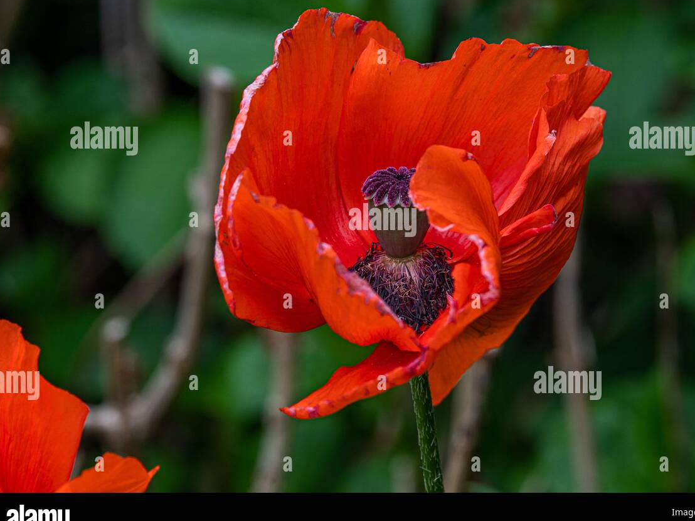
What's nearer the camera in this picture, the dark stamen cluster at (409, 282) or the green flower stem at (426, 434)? the green flower stem
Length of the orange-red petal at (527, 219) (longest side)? 9.5 centimeters
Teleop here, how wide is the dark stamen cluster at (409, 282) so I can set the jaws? 2.7 centimeters
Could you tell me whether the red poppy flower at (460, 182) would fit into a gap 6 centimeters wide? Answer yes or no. no
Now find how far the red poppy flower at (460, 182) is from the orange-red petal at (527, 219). 2.1 centimeters
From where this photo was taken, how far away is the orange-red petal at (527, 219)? 38.1 centimeters
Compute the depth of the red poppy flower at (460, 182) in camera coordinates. 37.3 centimeters
